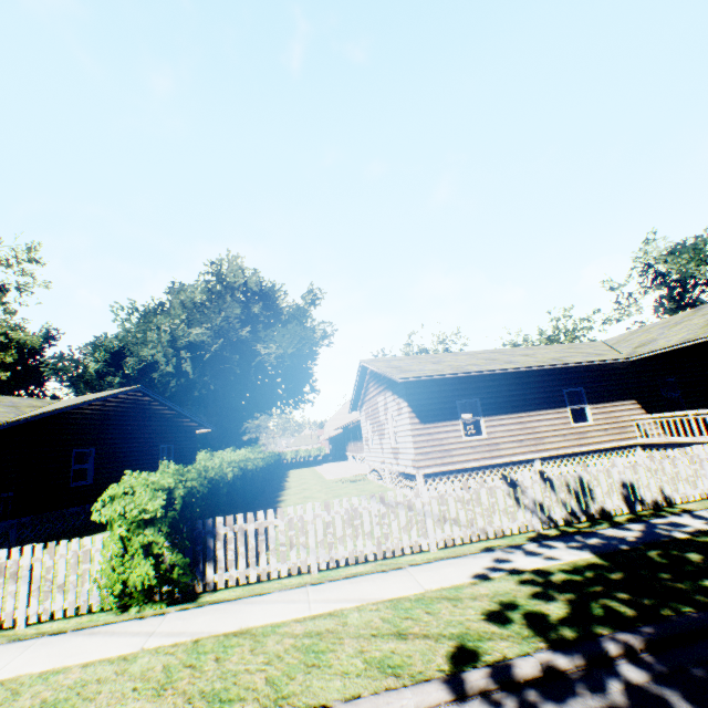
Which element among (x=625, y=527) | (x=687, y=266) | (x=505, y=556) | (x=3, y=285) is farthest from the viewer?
(x=687, y=266)

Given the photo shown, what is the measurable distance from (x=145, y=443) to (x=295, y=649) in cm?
1896

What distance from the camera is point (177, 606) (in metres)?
5.91

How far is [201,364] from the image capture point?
1458 inches

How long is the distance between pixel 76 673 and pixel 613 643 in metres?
6.12

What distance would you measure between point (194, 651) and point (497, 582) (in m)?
4.30

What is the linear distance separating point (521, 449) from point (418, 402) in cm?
465

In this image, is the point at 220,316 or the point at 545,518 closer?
the point at 545,518

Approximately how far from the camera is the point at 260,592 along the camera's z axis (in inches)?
240

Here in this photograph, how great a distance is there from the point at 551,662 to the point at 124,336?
4687cm

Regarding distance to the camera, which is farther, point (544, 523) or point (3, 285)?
point (3, 285)

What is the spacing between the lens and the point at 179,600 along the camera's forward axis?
21.2 ft

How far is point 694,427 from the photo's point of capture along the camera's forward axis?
13141 millimetres

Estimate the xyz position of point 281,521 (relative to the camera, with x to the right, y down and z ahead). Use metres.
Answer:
(-1.45, 3.36, 7.10)

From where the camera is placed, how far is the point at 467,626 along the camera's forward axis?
4.27m

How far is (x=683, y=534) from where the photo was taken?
21.0 ft

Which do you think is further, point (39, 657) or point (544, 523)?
point (544, 523)

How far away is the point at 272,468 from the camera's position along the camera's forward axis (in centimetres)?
3052

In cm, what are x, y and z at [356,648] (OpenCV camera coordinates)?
(3, 341, 409)

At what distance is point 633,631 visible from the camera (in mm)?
3803

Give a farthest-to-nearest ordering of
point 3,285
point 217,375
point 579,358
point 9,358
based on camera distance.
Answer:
point 9,358, point 217,375, point 3,285, point 579,358

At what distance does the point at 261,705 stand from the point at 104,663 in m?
2.55

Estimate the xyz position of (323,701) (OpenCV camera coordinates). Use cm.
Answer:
(-28, 325, 331)
